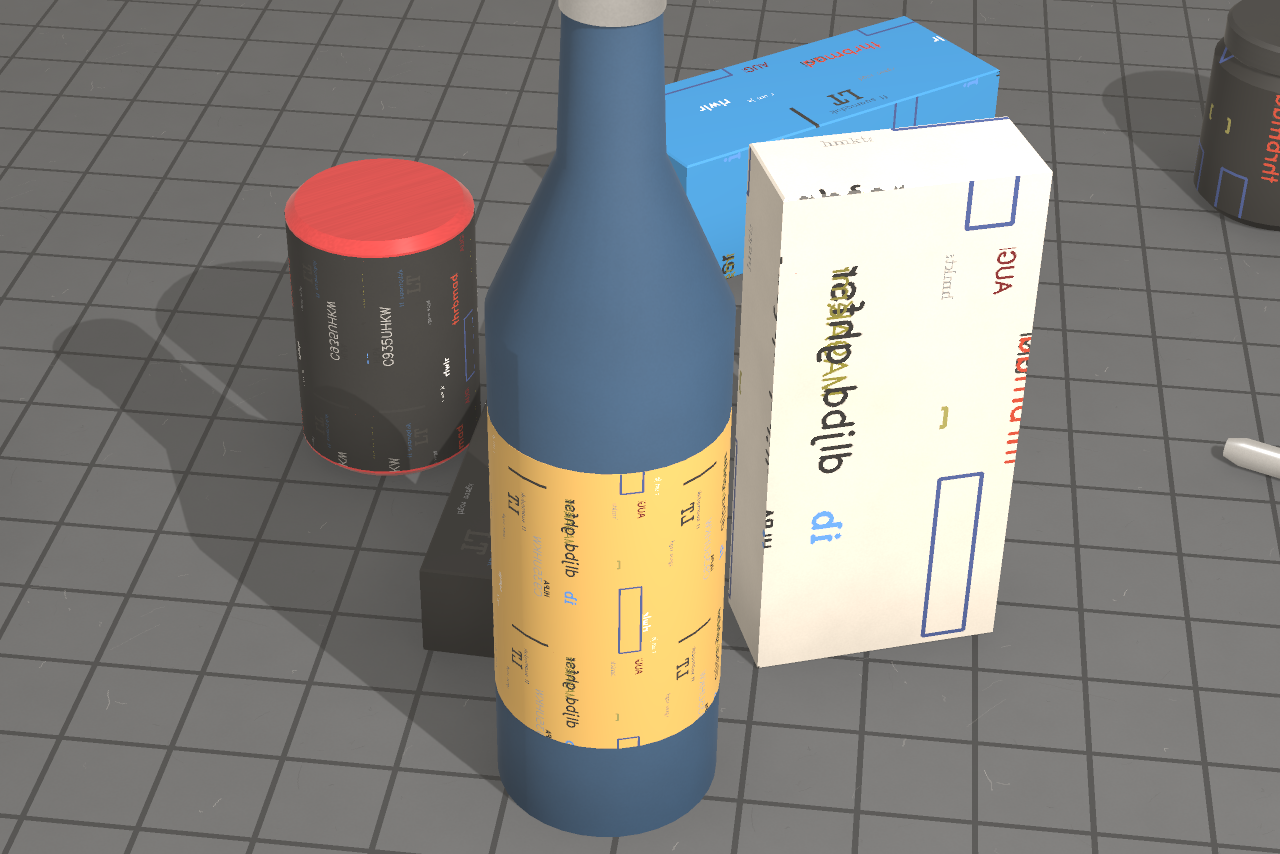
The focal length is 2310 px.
> Depth estimate for the box at pixel (881, 383), please.
[A] 78.4 centimetres
[B] 113.7 centimetres
A
> 57 centimetres — is point (731, 669) closer than that to the camera?
[A] No
[B] Yes
A
> How much distance separates the camera from the can at pixel (385, 314)?
[A] 89.1 centimetres
[B] 26.0 centimetres
[C] 164.9 centimetres
[D] 48.2 centimetres
A
> Under 130 centimetres from the camera, point (1019, 237)?
[A] No
[B] Yes
B
> Which is closest to the camera between point (843, 82) and point (1000, 493)?
[A] point (843, 82)
[B] point (1000, 493)
B
